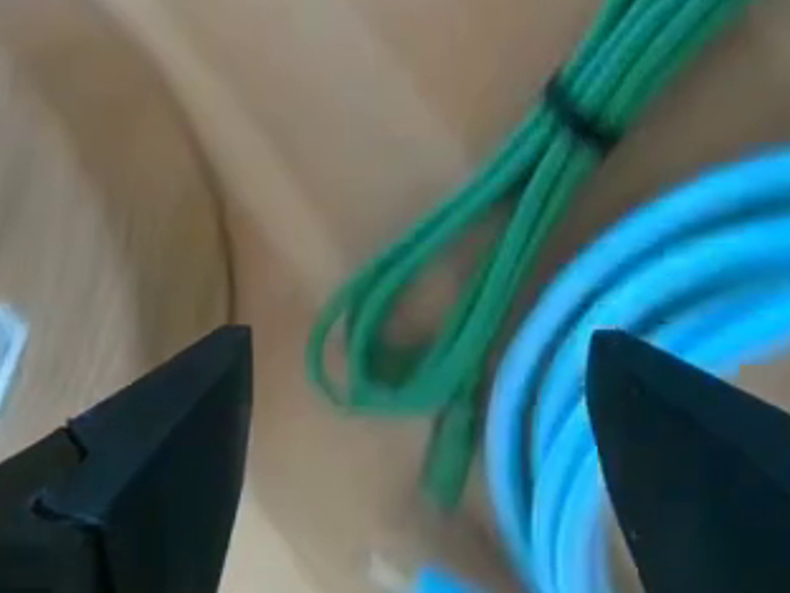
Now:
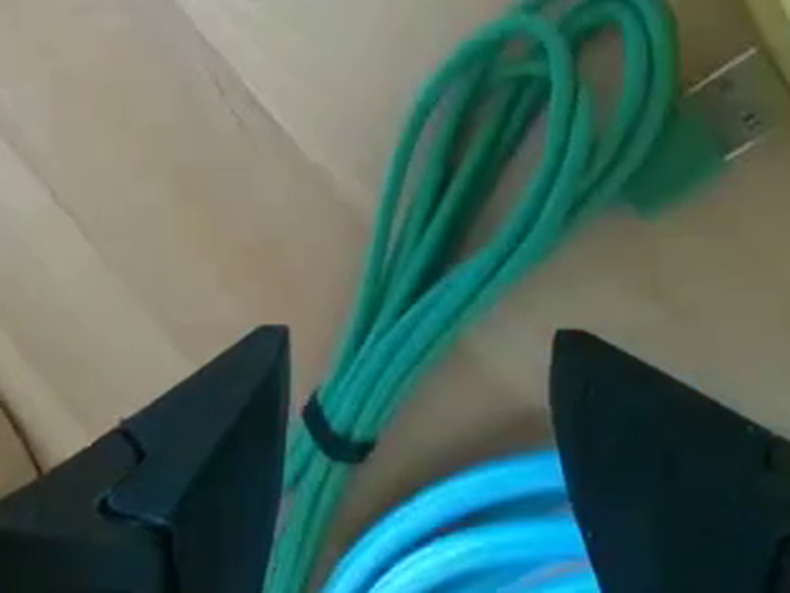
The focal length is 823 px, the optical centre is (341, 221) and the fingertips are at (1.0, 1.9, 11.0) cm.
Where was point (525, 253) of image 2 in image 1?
out of view
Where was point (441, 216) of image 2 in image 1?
out of view
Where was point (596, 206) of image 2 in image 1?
out of view
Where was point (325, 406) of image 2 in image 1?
[571, 85]
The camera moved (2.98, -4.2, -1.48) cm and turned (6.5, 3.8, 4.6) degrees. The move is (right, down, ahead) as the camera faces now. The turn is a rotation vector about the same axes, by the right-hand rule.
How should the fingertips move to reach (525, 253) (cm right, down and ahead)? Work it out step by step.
Same point in image 1: out of view, so can't triangulate
Depth ≈ 12.9 cm
Right of the camera = (x - centre x) · depth / focal length = (525 - 341) · 12.9 / 823 = 2.9 cm
Down from the camera = (y - centre y) · depth / focal length = (253 - 221) · 12.9 / 823 = 0.5 cm
From the fingertips = (right, down, depth) - fingertips = (2.9, 0.5, 12.9) - (1.0, 1.9, 11.0) = (1.9, -1.4, 1.9) cm
Between the fingers? no
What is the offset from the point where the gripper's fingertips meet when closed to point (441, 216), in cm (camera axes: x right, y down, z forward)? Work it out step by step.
Same point in image 1: out of view, so can't triangulate
Depth ≈ 13.7 cm
Right of the camera = (x - centre x) · depth / focal length = (441 - 341) · 13.7 / 823 = 1.7 cm
Down from the camera = (y - centre y) · depth / focal length = (216 - 221) · 13.7 / 823 = -0.1 cm
From the fingertips = (right, down, depth) - fingertips = (1.7, -0.1, 13.7) - (1.0, 1.9, 11.0) = (0.7, -2.0, 2.7) cm
Between the fingers? no
